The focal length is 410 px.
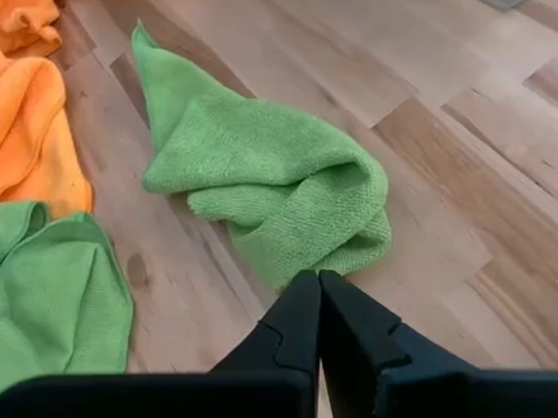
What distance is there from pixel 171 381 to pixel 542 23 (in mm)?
341

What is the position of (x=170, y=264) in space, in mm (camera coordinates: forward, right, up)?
(301, -79, -41)

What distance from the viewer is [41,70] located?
0.40 m

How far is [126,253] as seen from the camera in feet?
1.04

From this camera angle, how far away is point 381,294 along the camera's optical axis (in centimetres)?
24.5

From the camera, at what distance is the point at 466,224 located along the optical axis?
0.802ft

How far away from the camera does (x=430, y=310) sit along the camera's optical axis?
232 millimetres

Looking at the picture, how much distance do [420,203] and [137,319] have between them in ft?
0.69

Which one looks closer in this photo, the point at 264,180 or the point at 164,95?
the point at 264,180

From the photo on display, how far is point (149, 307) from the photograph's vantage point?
29.3 cm

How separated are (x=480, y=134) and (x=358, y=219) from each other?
109mm

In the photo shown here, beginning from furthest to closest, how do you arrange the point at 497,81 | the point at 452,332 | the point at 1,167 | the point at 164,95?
the point at 1,167, the point at 164,95, the point at 497,81, the point at 452,332

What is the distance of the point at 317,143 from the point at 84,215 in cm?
18.9

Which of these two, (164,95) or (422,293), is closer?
(422,293)

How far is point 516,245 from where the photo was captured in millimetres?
231

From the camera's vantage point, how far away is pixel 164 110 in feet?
1.12

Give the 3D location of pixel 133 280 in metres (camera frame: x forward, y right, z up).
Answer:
(0.306, -0.108, -0.054)

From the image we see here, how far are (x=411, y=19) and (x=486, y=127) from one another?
0.11 m

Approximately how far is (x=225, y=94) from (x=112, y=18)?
0.21 meters

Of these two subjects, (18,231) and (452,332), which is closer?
(452,332)

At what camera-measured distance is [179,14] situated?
16.30 inches

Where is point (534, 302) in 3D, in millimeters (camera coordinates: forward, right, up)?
(217, 137, -50)

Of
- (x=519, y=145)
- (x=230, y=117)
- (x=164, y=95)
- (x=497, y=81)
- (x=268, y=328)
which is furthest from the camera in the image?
(x=164, y=95)
